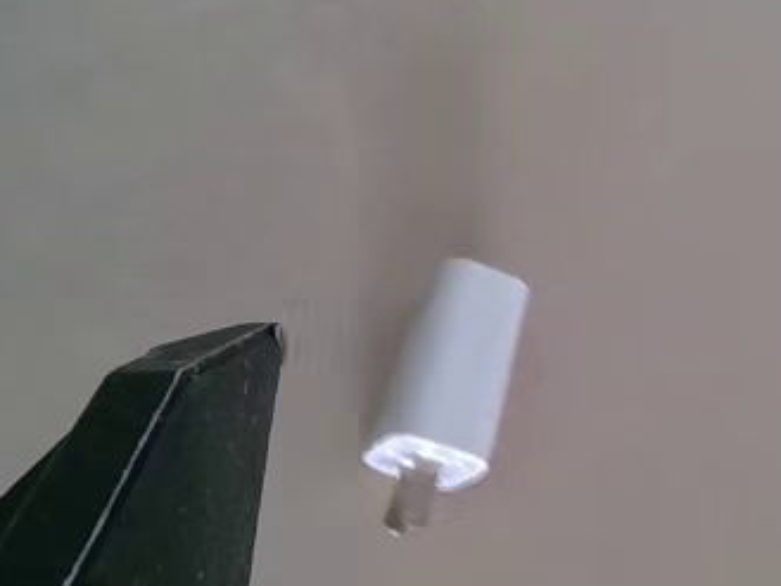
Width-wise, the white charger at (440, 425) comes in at 2.8 cm.
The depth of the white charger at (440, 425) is 21.9 cm.
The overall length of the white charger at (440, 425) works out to 6.8 cm.
